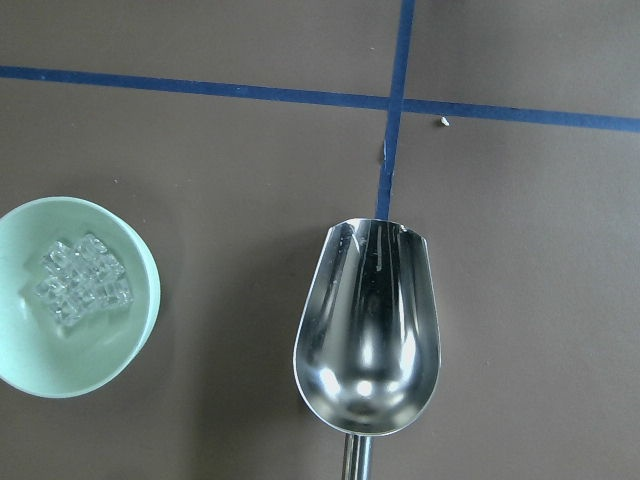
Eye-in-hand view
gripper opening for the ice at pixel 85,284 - 7.3 centimeters.
